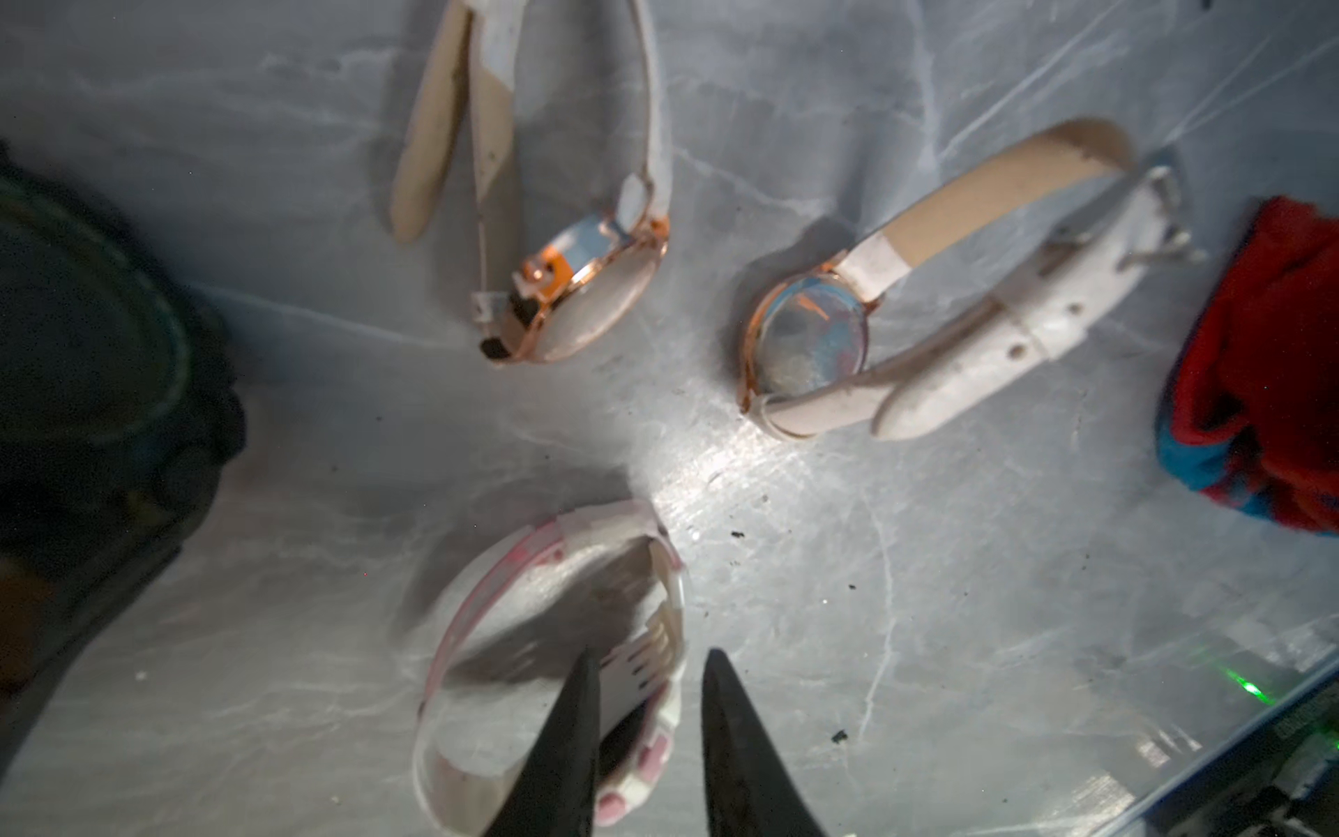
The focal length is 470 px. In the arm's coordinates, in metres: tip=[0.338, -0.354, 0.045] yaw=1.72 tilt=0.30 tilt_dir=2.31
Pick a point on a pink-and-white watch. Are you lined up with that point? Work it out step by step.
Pink-and-white watch: at (600, 522)
Spot straight below the gripper: (647, 649)
Offset right in the picture ~ -0.008 m
Offset up in the picture ~ 0.025 m
Picture right, in the arm's axes = (cos(yaw), sin(yaw)) = (cos(1.72), sin(1.72)) = (-0.149, 0.989)
Picture up, in the arm's axes = (-sin(yaw), cos(yaw)) = (-0.989, -0.149)
Move = offset right * picture right + offset up * picture up = -0.008 * (-0.149, 0.989) + 0.025 * (-0.989, -0.149) = (-0.024, -0.012) m
Target = tip + move = (0.338, -0.354) + (-0.024, -0.012) = (0.314, -0.366) m
Distance to move = sqrt((-0.024)**2 + (-0.012)**2) = 0.027 m
Lined up (within 0.02 m)? 0.027 >= 0.02, so no
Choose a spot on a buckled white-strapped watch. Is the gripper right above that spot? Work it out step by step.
Buckled white-strapped watch: at (807, 342)
Spot straight below the gripper: (647, 649)
Offset right in the picture ~ 0.038 m
Offset up in the picture ~ 0.059 m
Picture right, in the arm's axes = (cos(yaw), sin(yaw)) = (cos(1.72), sin(1.72)) = (-0.149, 0.989)
Picture up, in the arm's axes = (-sin(yaw), cos(yaw)) = (-0.989, -0.149)
Move = offset right * picture right + offset up * picture up = 0.038 * (-0.149, 0.989) + 0.059 * (-0.989, -0.149) = (-0.064, 0.029) m
Target = tip + move = (0.338, -0.354) + (-0.064, 0.029) = (0.274, -0.325) m
Distance to move = sqrt((-0.064)**2 + 0.029**2) = 0.070 m
Lined up (within 0.02 m)? 0.070 >= 0.02, so no
